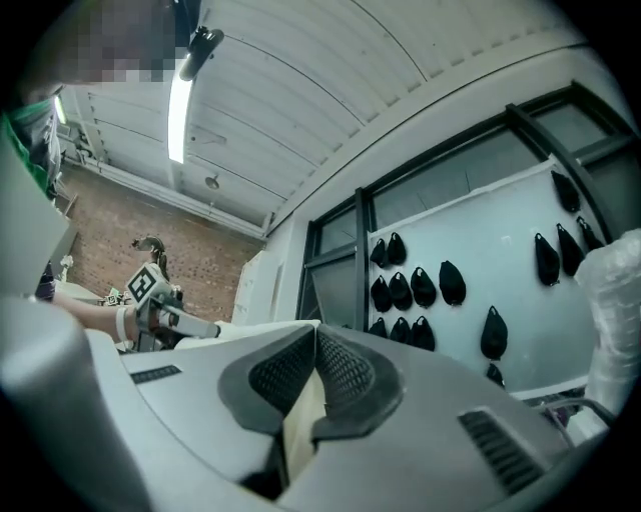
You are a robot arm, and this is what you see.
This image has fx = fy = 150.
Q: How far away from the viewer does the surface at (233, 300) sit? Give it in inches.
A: That's 90.2in.
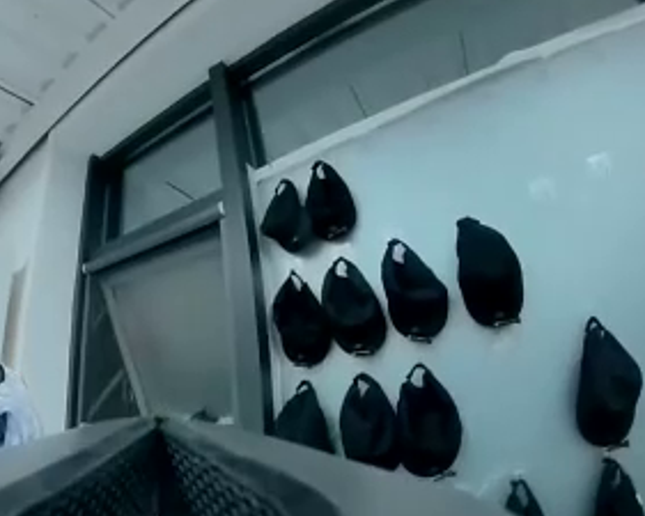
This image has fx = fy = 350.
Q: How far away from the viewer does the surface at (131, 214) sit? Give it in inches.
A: That's 64.3in.
